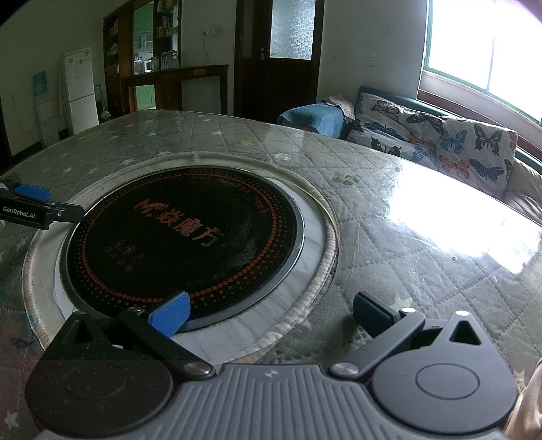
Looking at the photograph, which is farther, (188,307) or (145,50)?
(145,50)

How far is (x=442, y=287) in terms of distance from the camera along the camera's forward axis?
0.166 metres

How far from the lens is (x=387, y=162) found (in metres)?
0.362

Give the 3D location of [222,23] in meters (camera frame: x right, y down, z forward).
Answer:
(-0.500, -2.066, 1.733)

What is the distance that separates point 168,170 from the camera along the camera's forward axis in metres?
0.300

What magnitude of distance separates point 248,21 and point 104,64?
2.975 m

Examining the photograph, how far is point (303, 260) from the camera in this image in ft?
0.623

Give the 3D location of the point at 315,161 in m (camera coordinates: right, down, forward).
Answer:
(0.060, -0.103, 0.339)

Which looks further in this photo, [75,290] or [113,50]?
[113,50]

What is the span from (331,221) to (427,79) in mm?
2304

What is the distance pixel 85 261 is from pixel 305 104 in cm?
225.2

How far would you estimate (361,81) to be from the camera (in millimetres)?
1514

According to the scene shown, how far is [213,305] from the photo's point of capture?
15.1 centimetres

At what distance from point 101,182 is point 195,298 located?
0.241 metres

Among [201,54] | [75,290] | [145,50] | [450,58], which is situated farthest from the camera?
[145,50]

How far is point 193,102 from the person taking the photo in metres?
2.363

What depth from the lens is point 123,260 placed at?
0.173 metres

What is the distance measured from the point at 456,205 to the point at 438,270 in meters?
0.164

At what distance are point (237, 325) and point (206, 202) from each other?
0.143 meters

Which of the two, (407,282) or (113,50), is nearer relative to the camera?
(407,282)

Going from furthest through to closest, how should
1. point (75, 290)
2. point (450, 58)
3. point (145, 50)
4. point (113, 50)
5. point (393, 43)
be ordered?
point (145, 50)
point (113, 50)
point (450, 58)
point (393, 43)
point (75, 290)

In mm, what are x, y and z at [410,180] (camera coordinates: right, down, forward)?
(202, -79, 319)

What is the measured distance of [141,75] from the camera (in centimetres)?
169.6
